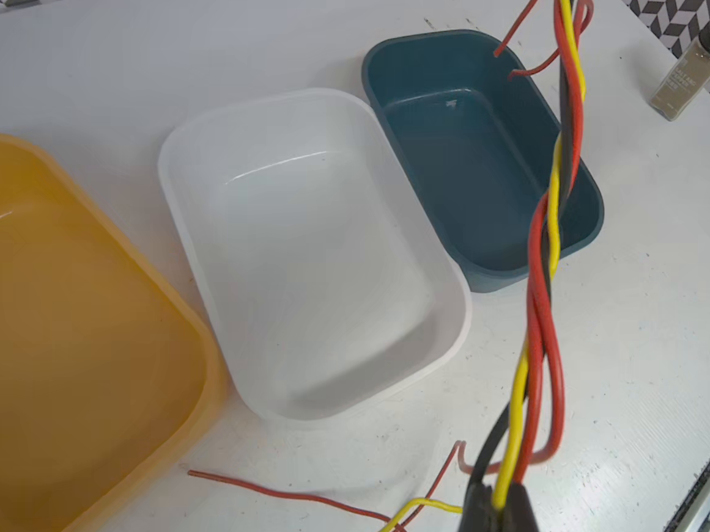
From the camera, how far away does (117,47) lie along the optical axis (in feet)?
1.624

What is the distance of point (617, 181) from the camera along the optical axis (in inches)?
17.35

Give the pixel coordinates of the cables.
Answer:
[552, 226]

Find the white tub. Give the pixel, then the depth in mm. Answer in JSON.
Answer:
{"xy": [263, 102], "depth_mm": 407}

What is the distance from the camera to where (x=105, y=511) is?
0.277m

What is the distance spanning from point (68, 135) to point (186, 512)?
1.024ft

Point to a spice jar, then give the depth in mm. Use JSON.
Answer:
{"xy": [688, 75], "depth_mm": 415}

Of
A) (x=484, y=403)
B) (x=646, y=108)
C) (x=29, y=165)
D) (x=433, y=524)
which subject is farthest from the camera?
(x=646, y=108)

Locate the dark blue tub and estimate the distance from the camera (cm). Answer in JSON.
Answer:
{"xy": [428, 38], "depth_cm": 43.1}

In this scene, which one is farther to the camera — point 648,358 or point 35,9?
point 35,9

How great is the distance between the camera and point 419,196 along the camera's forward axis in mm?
346

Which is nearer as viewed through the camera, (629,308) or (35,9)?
(629,308)

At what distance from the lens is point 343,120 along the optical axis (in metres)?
0.416

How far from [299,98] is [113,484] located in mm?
304

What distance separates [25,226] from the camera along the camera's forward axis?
405 mm

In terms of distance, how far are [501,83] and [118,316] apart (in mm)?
406

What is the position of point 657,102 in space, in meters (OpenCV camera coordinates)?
(0.402, -0.211, 0.468)

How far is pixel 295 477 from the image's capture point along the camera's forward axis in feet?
1.069

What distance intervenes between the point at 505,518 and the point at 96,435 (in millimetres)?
339

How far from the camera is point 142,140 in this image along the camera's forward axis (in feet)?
1.469

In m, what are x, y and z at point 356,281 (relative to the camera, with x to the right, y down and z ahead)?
(0.007, 0.015, 0.393)
